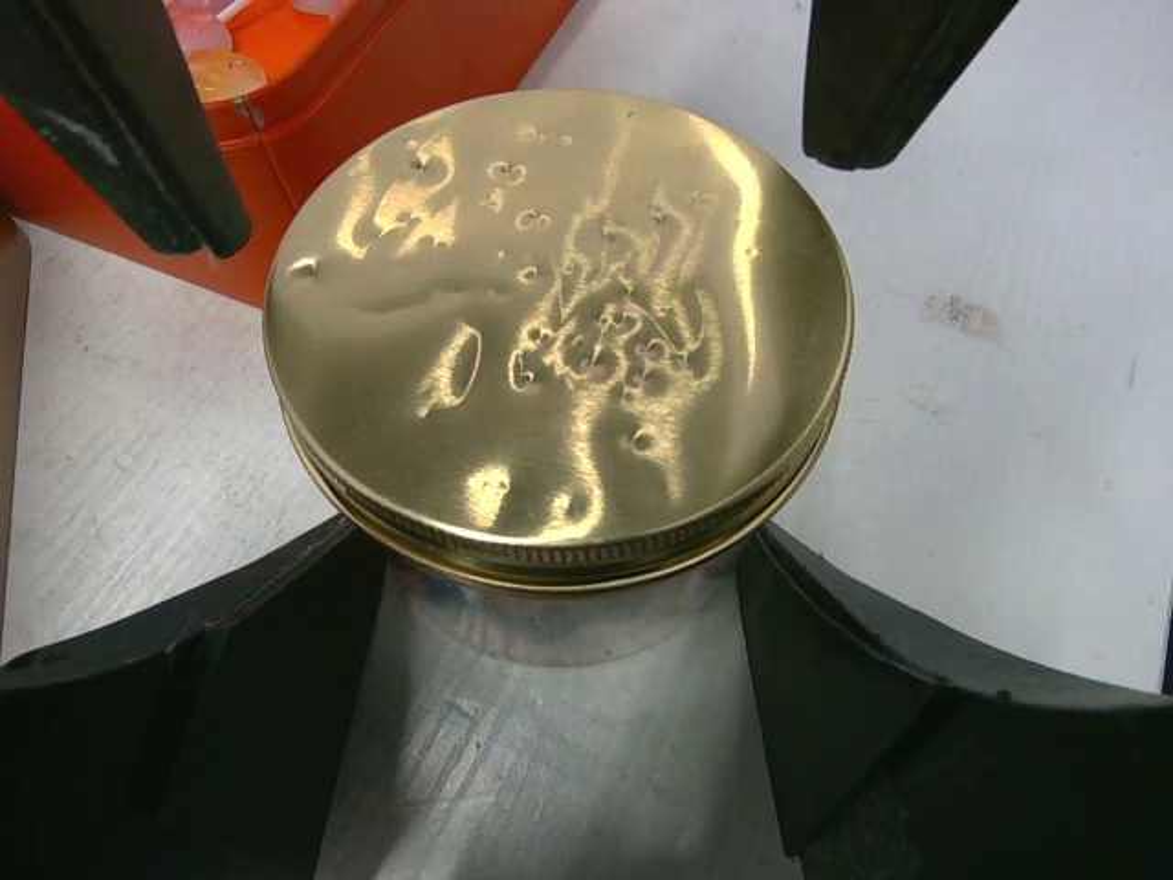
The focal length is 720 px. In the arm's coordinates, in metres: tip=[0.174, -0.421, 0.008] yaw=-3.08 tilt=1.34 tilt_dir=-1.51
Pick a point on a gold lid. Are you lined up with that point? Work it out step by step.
Gold lid: at (559, 310)
Going straight down, the gripper lands at: (558, 531)
Gap right in the picture ≈ 0.001 m
Gap up in the picture ≈ 0.008 m
Picture right, in the arm's axes = (cos(yaw), sin(yaw)) = (cos(-3.08), sin(-3.08)) = (-0.998, -0.062)
Picture up, in the arm's axes = (-sin(yaw), cos(yaw)) = (0.062, -0.998)
Move = gap right × picture right + gap up × picture up = 0.001 × (-0.998, -0.062) + 0.008 × (0.062, -0.998) = (-0.001, -0.008) m
Goal = tip + move = (0.174, -0.421) + (-0.001, -0.008) = (0.173, -0.429) m
Length of the move = √((-0.001)² + (-0.008)²) = 0.008 m
Lined up (within 0.02 m)? 0.008 < 0.02, so yes
